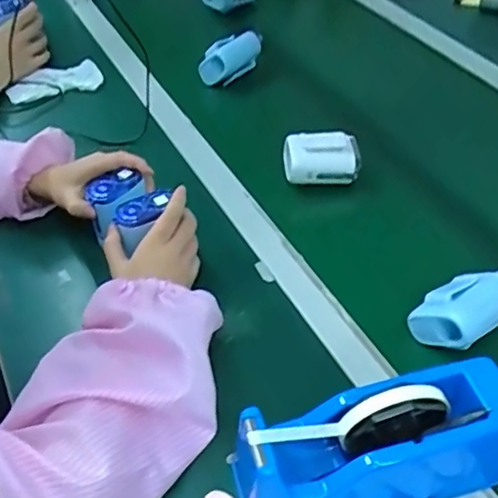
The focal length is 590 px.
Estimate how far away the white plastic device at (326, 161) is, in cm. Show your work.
Edges: (282, 157), (360, 157)
True size ≈ 9.3 cm
Apparent size = 360 - 282 = 78 px
Distance from the camera = focal length · true size / apparent size = 590 · 9.3 / 78 = 70.3 cm
